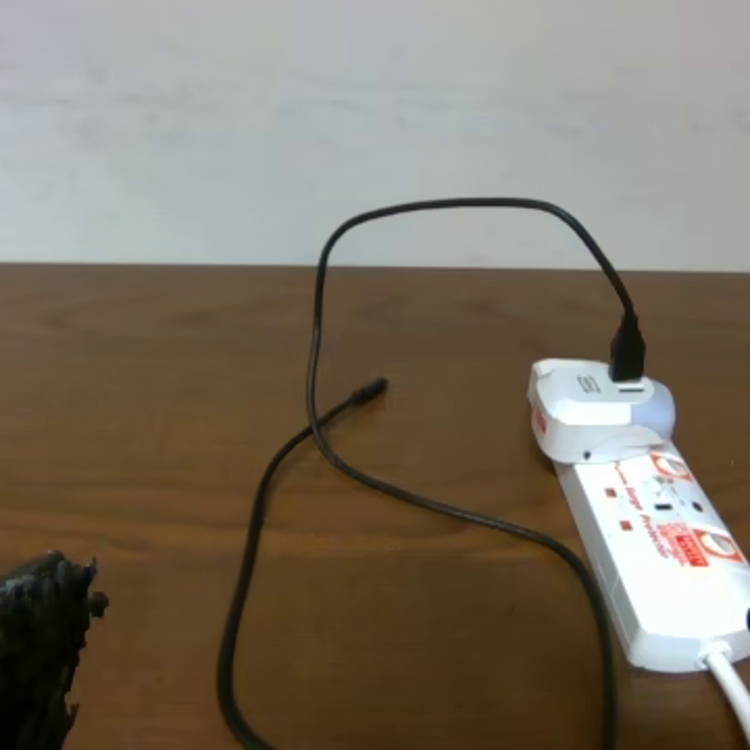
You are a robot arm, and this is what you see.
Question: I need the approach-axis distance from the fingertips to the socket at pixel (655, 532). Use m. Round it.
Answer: About 0.17 metres.

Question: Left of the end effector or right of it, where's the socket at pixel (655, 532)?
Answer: Right!

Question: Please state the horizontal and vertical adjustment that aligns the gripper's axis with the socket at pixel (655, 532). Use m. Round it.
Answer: 0.11 metres to the right, 0.12 metres down.

